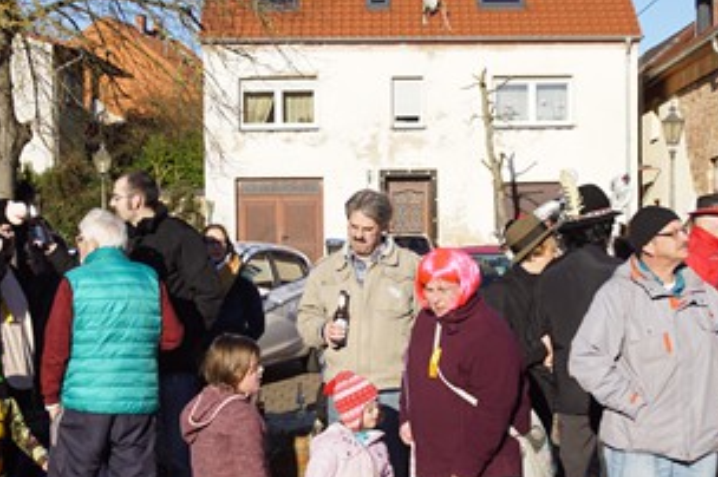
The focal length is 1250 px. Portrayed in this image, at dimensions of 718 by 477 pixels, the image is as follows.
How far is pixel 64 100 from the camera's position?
529 inches

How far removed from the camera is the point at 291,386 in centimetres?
1484

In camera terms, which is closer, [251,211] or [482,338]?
[482,338]

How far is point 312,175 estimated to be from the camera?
111ft

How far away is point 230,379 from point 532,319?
1799 millimetres

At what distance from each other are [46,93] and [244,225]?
20669mm

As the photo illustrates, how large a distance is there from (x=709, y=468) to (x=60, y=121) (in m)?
10.2

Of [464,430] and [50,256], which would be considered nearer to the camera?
[464,430]

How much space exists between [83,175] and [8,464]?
28.2 m

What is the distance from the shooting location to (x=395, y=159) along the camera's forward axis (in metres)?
34.2

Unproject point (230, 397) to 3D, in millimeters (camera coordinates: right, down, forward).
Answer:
(-610, 755, 5883)

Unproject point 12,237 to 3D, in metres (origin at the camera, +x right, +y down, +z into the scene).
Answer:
(-1.98, -0.01, 7.12)

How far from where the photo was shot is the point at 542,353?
6749 mm

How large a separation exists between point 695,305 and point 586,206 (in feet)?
6.10

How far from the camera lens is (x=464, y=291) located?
5789 millimetres

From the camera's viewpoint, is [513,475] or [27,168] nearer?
[513,475]

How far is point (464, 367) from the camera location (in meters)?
5.76

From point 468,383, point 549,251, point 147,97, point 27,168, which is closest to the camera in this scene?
point 468,383

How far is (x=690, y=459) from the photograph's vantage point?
211 inches

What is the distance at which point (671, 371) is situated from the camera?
17.6ft

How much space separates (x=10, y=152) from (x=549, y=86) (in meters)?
24.4

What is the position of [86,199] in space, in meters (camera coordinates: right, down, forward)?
(-7.54, -1.07, 34.55)

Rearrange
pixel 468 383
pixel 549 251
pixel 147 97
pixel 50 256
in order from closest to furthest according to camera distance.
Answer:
pixel 468 383 → pixel 549 251 → pixel 50 256 → pixel 147 97
